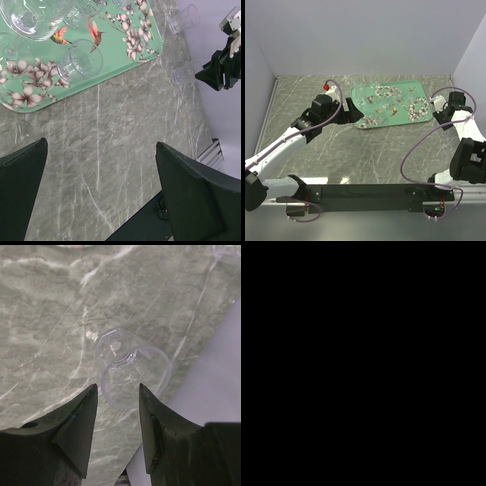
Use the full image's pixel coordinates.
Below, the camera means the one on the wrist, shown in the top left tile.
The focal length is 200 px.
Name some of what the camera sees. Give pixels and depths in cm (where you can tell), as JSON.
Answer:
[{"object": "small tumbler", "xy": [80, 58], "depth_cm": 38.5}, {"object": "stemmed wine glass", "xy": [29, 19]}]

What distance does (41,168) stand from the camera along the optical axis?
5.31 inches

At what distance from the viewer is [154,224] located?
19.03 inches

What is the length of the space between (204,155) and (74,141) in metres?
0.49

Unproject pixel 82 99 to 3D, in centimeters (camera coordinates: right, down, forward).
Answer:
(-7.6, -4.3, 39.0)

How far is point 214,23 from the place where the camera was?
0.63m

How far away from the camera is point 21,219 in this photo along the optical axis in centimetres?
10.5

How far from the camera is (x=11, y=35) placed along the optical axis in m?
0.31

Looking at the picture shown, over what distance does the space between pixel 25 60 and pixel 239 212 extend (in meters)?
0.35

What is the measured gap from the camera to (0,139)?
0.948 feet

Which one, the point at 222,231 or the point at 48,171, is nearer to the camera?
the point at 222,231

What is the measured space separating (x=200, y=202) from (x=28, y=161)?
0.09 metres

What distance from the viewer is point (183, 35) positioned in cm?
66.9

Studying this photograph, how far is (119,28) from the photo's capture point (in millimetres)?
468

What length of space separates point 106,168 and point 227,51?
348mm

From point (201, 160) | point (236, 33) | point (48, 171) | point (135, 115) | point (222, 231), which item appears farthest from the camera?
point (201, 160)

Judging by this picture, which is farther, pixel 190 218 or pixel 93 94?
pixel 93 94

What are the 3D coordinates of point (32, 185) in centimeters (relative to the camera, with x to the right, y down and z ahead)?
(-5.5, 4.1, 11.9)
